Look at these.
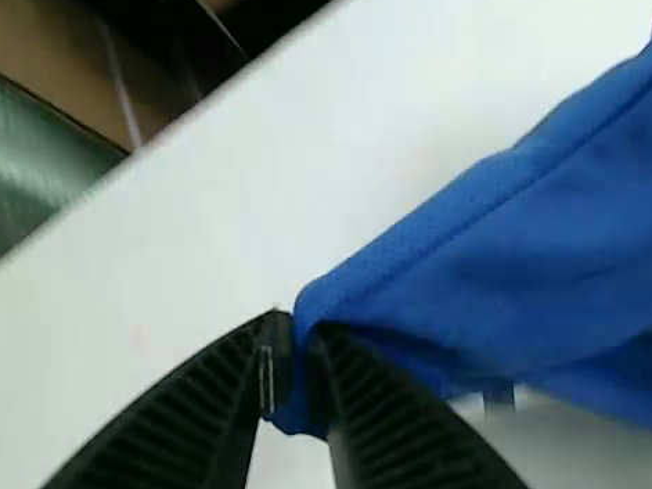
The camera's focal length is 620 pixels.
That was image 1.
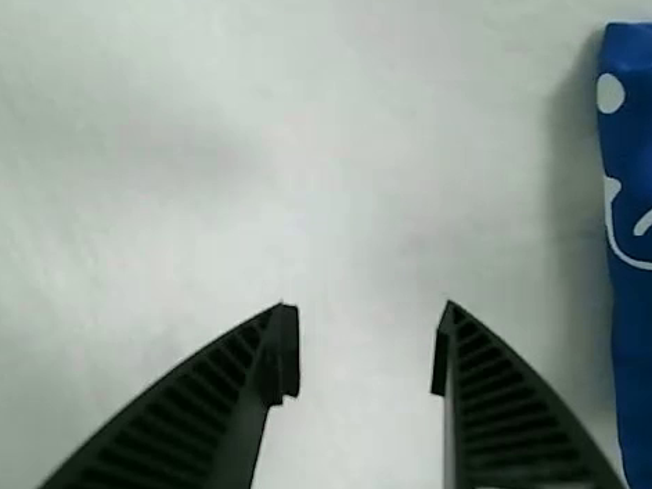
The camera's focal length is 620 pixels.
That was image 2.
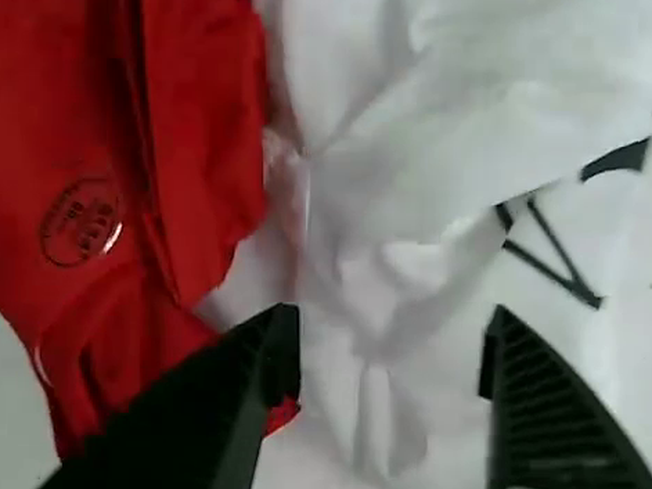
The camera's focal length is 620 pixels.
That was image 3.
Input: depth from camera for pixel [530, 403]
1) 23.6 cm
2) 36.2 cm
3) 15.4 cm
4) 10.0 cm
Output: 4
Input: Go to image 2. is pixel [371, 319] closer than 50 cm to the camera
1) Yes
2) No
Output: 1
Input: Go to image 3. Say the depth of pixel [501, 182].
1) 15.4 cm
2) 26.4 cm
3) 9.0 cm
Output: 1
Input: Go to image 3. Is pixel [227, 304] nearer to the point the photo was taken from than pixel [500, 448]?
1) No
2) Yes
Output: 1
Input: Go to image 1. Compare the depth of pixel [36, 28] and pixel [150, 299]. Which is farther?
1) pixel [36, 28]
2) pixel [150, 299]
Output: 1
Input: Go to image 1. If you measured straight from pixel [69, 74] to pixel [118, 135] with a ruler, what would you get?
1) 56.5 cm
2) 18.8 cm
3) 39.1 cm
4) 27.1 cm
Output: 2
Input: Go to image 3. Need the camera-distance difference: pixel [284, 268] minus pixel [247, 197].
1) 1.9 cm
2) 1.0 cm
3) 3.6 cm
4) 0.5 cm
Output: 3
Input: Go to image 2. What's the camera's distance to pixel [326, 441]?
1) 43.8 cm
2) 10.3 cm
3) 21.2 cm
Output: 3
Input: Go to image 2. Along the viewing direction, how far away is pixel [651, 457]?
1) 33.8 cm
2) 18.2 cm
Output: 2
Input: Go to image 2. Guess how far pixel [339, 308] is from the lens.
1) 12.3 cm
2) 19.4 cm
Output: 2
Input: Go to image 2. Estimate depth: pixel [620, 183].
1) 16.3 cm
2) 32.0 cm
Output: 1
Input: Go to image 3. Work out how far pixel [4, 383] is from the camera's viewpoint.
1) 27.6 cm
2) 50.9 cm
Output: 1
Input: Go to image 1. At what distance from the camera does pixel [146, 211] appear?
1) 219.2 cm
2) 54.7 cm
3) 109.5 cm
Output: 2
